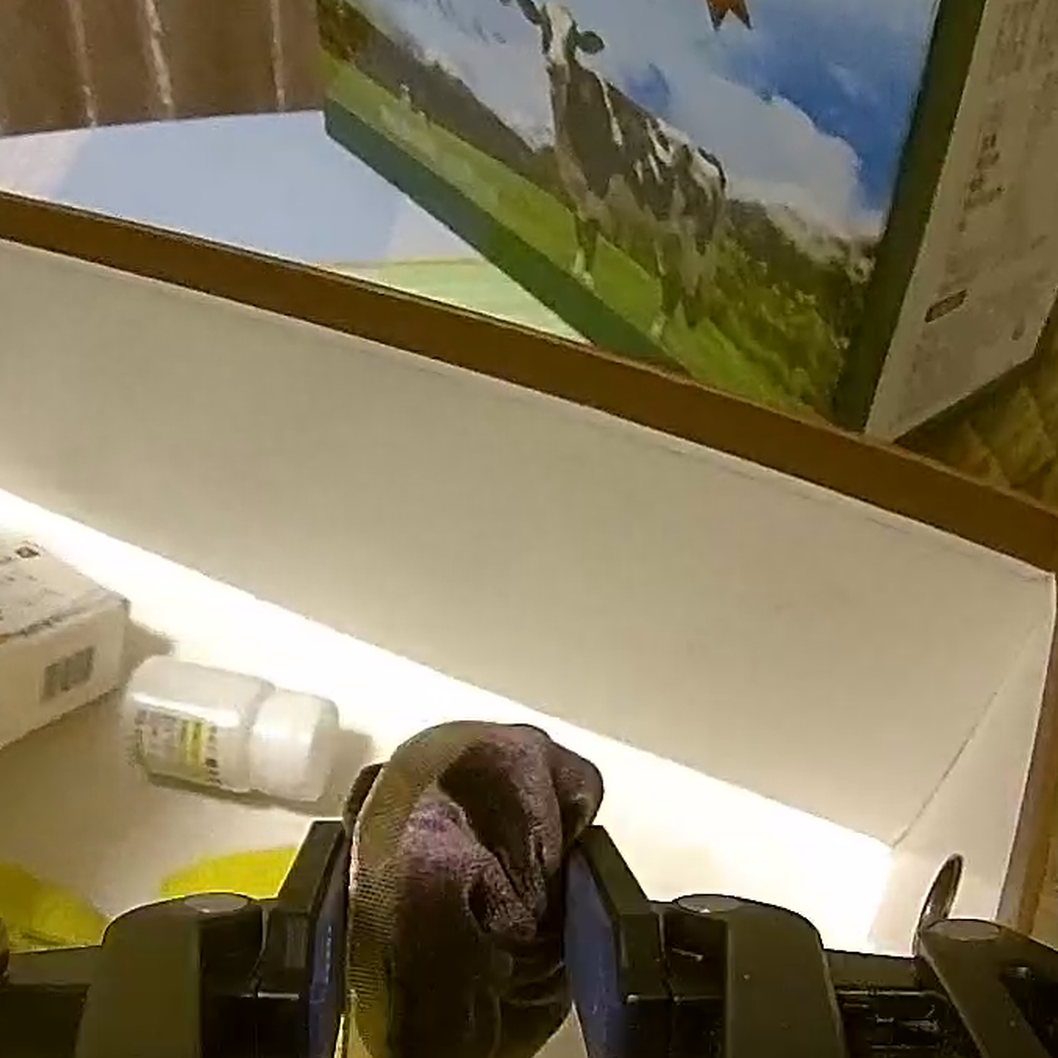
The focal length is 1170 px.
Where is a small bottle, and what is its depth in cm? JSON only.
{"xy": [211, 730], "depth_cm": 27.0}
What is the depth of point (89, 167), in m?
0.463
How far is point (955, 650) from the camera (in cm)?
20.8
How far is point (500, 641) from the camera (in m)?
0.281
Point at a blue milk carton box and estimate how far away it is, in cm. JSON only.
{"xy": [758, 10], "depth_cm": 25.2}
